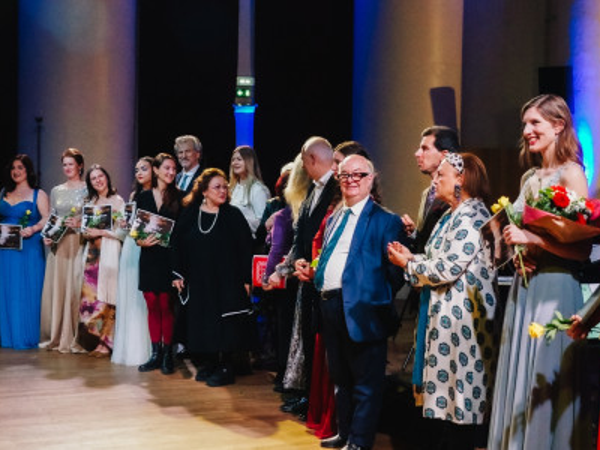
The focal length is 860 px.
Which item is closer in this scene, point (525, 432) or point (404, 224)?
point (525, 432)

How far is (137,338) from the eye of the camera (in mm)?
7206

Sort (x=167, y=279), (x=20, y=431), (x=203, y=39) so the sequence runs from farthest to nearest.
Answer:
(x=203, y=39), (x=167, y=279), (x=20, y=431)

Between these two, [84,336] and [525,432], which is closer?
[525,432]

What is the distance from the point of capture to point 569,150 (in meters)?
3.61

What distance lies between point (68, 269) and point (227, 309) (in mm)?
2177

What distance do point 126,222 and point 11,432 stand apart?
266cm

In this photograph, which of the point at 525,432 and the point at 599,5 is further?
the point at 599,5

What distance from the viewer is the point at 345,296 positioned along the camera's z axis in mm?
4398

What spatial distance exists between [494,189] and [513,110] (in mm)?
1283

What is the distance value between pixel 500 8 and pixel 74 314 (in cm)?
602

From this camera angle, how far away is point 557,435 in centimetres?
331

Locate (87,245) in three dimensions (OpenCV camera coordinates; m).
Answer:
(-1.85, 0.18, 7.74)

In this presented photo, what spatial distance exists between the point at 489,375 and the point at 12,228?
5.44 metres

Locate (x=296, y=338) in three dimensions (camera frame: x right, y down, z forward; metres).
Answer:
(-0.02, 0.73, 5.57)

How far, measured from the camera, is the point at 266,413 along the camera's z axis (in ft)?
18.4

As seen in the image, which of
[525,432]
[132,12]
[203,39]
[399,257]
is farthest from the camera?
[203,39]

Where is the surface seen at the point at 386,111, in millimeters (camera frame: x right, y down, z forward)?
(936, -1230, 9314)

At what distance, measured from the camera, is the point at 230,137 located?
1334cm

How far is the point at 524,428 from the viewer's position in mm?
3414

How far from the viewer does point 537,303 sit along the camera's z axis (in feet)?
11.2

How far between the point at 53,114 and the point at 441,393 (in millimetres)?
7155

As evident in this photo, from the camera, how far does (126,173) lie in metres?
10.4
